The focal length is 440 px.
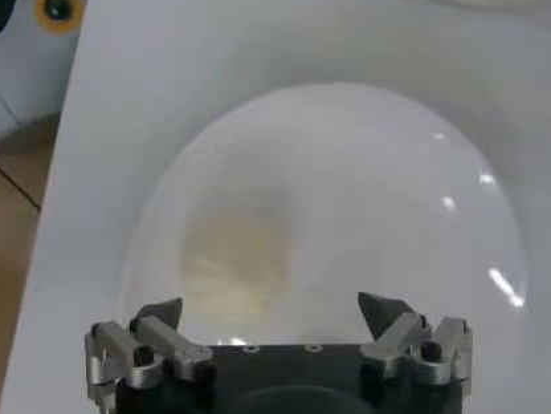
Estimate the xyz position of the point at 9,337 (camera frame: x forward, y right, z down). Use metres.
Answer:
(0.955, -0.604, 0.296)

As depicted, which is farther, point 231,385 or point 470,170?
point 470,170

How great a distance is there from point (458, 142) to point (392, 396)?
0.820ft

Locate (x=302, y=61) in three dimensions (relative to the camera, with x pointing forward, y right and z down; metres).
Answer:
(0.341, 0.021, -0.113)

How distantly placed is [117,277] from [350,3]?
0.28m

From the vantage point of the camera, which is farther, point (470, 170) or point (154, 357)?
point (470, 170)

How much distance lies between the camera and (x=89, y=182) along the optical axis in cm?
30.6

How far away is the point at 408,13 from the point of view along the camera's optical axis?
14.22 inches

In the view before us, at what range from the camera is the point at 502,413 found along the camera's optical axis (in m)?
0.39

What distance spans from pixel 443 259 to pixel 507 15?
21.7 centimetres

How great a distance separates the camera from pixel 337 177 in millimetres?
342

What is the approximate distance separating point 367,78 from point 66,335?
30.0cm

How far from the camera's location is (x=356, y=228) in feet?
1.15

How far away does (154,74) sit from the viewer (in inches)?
12.40

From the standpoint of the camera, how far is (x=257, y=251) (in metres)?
0.33

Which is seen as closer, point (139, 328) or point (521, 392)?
point (139, 328)

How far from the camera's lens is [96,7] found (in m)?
0.30
